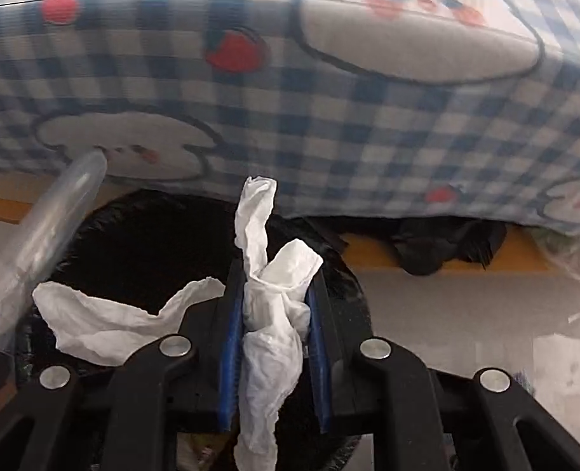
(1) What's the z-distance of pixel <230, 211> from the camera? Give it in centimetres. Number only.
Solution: 30.9
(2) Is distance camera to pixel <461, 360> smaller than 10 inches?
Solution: No.
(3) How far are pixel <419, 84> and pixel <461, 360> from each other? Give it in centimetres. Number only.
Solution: 49.6
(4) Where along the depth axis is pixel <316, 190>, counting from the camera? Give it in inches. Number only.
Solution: 9.2
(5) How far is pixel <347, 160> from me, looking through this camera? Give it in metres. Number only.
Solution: 0.201
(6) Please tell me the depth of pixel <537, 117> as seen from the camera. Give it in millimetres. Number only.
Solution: 156
